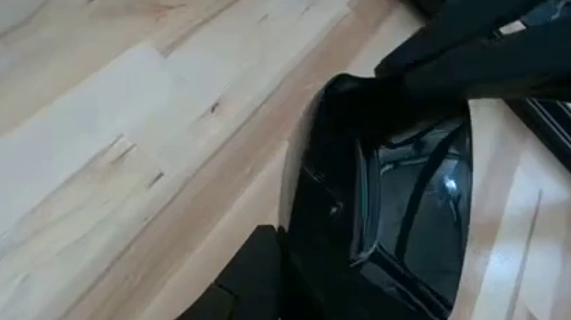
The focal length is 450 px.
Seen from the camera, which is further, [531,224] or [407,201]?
[531,224]

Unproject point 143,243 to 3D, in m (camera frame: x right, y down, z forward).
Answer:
(-0.090, 0.053, 0.277)

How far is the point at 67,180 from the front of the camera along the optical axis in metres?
0.267

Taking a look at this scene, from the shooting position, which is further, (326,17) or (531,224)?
(531,224)

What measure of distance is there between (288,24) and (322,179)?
340 mm

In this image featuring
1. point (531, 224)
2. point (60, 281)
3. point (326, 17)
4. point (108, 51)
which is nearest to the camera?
point (60, 281)

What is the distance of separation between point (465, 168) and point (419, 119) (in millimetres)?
26

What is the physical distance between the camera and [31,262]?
239 mm

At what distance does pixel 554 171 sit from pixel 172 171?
1.611 ft

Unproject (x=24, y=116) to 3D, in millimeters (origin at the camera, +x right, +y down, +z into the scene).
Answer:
(-163, -27, 268)

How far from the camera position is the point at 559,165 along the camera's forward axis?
59.9 centimetres

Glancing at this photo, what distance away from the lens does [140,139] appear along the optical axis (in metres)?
0.305

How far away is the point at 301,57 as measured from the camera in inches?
16.75

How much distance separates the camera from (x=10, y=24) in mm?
286

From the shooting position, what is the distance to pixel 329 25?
46.7cm

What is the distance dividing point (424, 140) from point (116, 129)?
0.219 m

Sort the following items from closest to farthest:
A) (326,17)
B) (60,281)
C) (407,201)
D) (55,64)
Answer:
(407,201)
(60,281)
(55,64)
(326,17)

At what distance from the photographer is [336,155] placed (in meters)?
0.127

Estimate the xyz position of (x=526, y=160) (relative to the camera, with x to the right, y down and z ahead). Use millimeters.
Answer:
(281, 0, 562)

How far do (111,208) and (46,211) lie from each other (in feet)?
0.124

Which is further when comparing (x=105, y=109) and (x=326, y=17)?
(x=326, y=17)

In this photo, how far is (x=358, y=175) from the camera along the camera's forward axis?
0.131m
